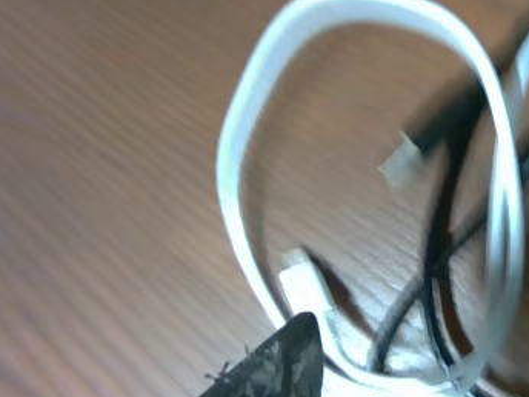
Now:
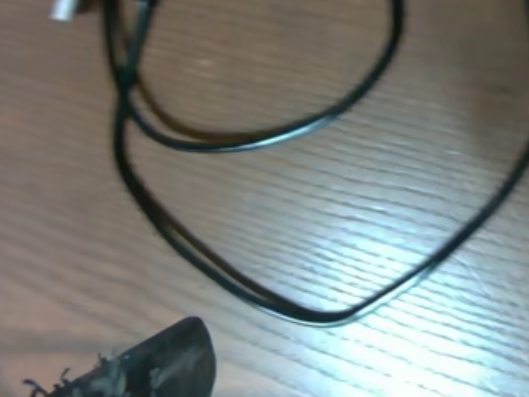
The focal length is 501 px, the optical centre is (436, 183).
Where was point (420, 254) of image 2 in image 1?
out of view
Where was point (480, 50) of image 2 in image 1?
out of view
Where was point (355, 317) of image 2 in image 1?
out of view
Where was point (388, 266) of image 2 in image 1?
out of view
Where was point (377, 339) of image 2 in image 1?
out of view
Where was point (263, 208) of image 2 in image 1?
out of view
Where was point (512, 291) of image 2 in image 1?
out of view
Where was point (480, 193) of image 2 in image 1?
out of view
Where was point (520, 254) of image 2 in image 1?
out of view
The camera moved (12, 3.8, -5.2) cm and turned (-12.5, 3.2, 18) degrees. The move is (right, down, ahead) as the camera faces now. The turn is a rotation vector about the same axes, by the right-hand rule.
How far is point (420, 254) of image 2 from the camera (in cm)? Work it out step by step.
Match in image 1: out of view, so can't triangulate
Estimated depth ≈ 19.1 cm
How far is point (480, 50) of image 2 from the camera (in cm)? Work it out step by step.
Match in image 1: out of view, so can't triangulate
Estimated depth ≈ 17.5 cm
